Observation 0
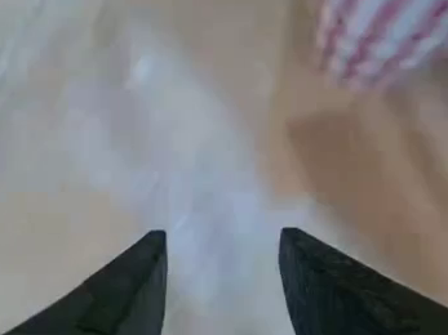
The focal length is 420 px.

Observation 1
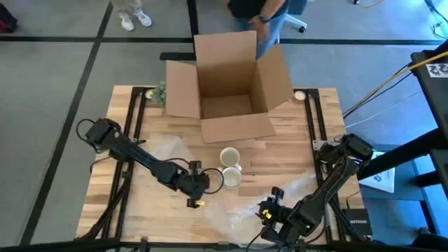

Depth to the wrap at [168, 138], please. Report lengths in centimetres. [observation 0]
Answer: 21.3 cm
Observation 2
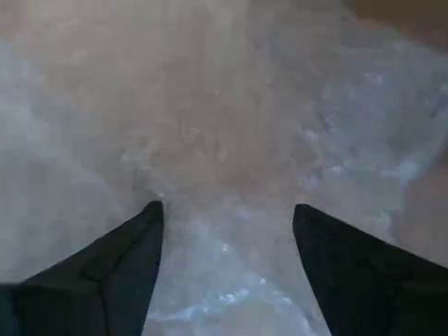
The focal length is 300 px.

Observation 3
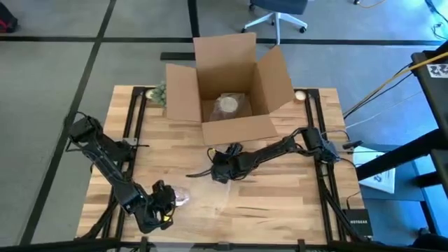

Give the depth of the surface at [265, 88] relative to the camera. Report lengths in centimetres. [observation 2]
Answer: 12.4 cm
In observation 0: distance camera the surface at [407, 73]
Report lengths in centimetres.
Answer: 23.7 cm
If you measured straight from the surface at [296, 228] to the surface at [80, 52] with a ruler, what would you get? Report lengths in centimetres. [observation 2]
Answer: 9.5 cm
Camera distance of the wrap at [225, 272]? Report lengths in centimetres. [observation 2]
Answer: 10.6 cm
